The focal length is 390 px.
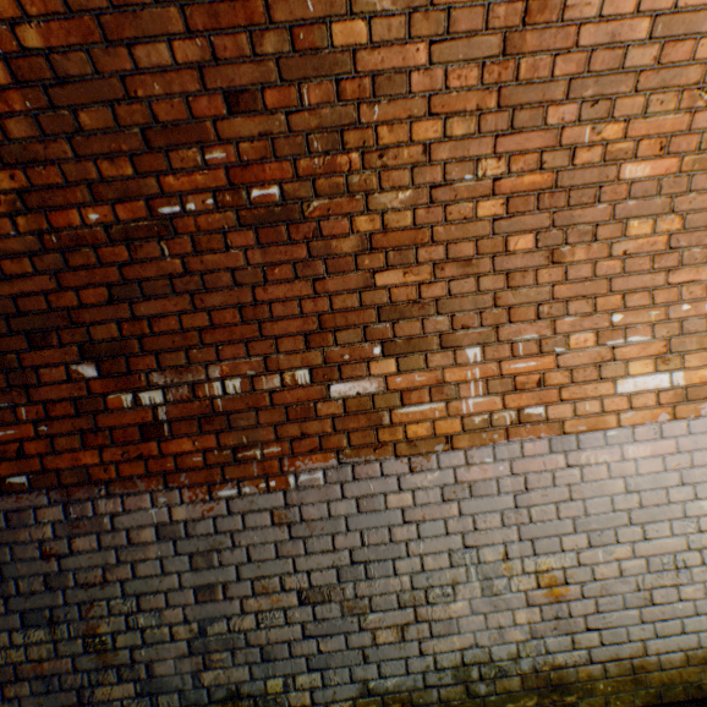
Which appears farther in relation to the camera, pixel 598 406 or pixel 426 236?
pixel 598 406

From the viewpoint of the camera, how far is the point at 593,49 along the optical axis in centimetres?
165

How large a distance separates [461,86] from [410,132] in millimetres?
275

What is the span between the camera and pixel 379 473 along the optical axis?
7.02ft

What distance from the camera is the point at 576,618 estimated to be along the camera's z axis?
2.16 metres

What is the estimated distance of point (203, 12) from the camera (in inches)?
58.3

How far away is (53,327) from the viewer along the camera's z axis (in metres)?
2.03

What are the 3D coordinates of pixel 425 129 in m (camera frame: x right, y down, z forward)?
(0.32, -1.02, 1.77)

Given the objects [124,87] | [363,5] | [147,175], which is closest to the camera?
[363,5]

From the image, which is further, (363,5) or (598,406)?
(598,406)

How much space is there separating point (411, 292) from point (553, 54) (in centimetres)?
116

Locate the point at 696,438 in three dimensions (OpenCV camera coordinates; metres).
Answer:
(1.91, 0.47, 2.15)

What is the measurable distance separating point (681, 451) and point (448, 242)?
1751 millimetres

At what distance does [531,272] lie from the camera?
80.6 inches

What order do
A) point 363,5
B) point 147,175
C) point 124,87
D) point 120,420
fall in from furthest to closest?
1. point 120,420
2. point 147,175
3. point 124,87
4. point 363,5

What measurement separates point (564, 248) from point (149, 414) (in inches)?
92.8

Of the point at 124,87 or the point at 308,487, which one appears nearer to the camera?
the point at 124,87

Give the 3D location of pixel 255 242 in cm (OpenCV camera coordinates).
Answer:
(-49, -55, 195)

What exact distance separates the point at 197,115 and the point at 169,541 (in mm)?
2113

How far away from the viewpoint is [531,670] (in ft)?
7.09

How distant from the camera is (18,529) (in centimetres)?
213

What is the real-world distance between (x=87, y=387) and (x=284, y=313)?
1111 mm

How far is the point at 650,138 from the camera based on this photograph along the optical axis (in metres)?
1.85
